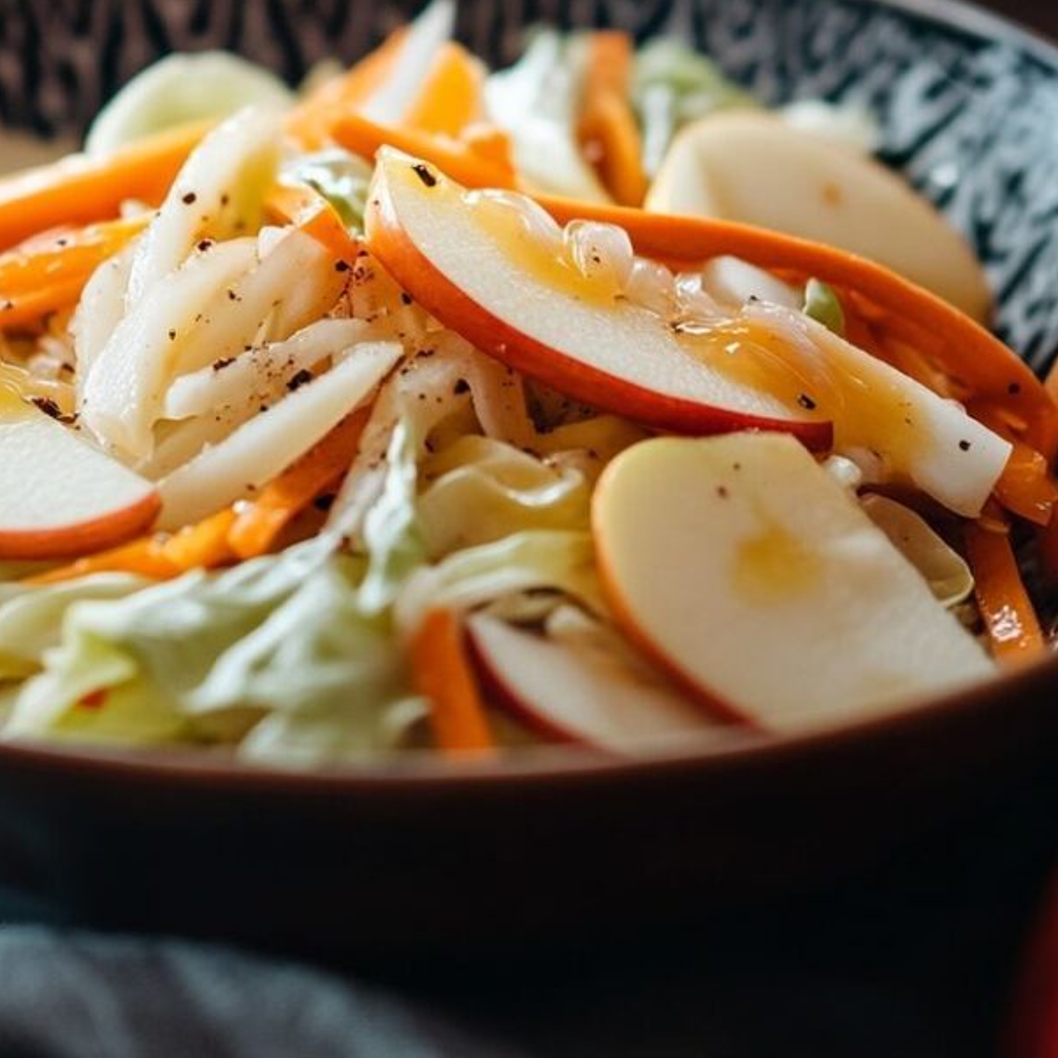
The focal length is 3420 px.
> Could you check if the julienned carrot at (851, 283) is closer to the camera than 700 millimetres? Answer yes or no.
yes
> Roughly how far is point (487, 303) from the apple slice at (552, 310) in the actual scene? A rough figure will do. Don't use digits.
nine millimetres
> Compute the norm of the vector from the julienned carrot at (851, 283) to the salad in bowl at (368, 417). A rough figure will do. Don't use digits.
seventy-three millimetres
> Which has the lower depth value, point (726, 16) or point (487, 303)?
point (487, 303)
